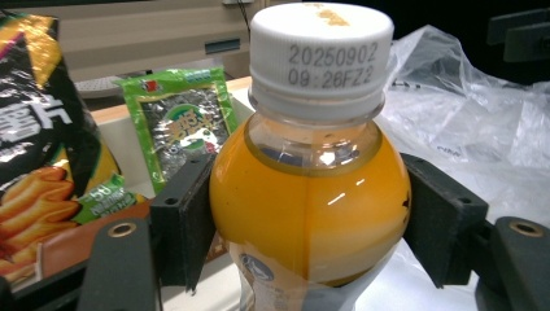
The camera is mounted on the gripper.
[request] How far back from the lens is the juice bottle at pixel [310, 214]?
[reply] approximately 0.055 m
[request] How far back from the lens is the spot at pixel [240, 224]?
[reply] approximately 0.061 m
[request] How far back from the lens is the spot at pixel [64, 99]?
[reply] approximately 0.216 m
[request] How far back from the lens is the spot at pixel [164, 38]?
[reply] approximately 1.370 m
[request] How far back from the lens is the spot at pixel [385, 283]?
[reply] approximately 0.234 m
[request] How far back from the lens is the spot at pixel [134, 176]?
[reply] approximately 0.315 m
